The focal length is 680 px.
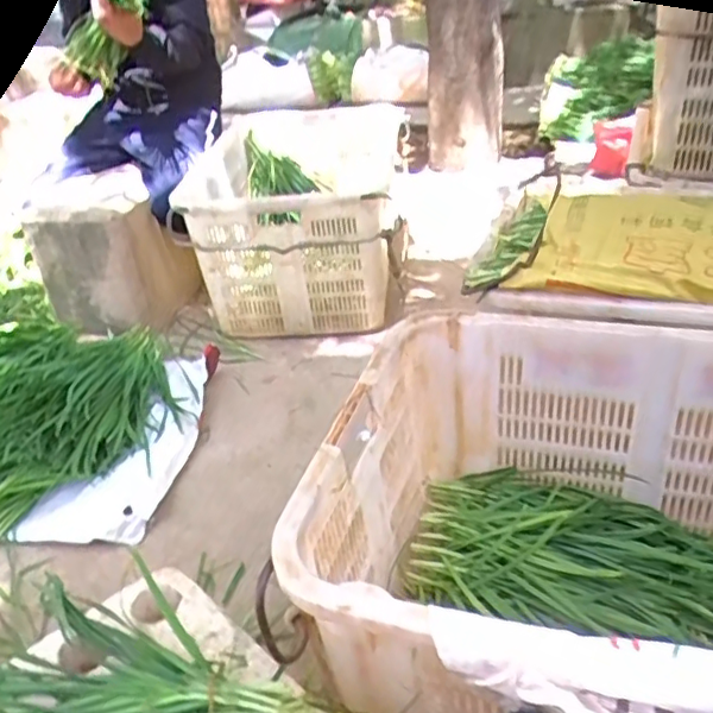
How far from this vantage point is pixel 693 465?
0.91 metres

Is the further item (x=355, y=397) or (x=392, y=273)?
(x=392, y=273)

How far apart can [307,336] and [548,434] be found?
72.5cm

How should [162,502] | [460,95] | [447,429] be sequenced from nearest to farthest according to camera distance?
[447,429] → [162,502] → [460,95]

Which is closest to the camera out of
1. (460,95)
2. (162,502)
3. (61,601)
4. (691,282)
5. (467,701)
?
(467,701)

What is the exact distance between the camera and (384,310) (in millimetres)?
1500

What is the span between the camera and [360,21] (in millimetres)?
2669

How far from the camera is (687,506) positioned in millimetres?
933

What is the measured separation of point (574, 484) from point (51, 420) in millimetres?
882

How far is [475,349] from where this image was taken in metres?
0.90

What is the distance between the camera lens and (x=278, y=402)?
137.6 cm

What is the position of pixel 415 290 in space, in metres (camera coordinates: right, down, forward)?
(0.147, -0.165, 1.702)

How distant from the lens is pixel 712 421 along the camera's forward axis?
87.2 centimetres

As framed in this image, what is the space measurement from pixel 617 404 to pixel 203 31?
48.67 inches

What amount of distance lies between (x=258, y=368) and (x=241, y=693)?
0.95m

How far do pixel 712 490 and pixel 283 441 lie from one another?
0.71 meters

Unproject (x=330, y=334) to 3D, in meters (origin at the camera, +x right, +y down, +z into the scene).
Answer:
(-0.058, -0.050, 1.542)

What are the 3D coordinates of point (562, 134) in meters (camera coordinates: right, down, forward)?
(0.714, -0.768, 2.358)

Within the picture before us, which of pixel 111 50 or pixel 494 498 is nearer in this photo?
pixel 494 498

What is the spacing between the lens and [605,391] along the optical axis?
890 millimetres

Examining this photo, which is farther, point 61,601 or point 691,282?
point 691,282

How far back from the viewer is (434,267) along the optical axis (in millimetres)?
1755

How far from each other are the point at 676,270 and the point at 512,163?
1773 millimetres
